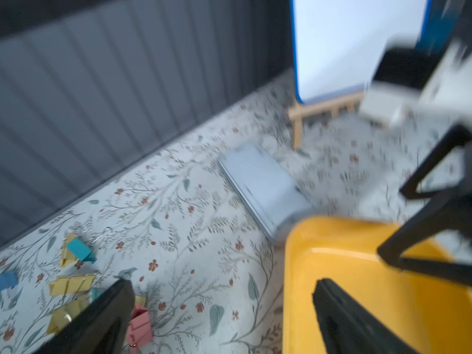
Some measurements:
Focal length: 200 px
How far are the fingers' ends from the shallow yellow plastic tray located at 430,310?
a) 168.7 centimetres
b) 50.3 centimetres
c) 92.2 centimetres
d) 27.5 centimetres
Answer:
d
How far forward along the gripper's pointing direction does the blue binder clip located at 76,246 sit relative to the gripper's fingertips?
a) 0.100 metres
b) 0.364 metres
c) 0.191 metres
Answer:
c
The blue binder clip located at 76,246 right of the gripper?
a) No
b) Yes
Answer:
a
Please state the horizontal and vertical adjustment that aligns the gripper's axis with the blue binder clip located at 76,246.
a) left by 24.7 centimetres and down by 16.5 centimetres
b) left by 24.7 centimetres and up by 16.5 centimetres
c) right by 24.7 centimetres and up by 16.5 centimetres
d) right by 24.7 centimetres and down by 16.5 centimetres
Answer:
a
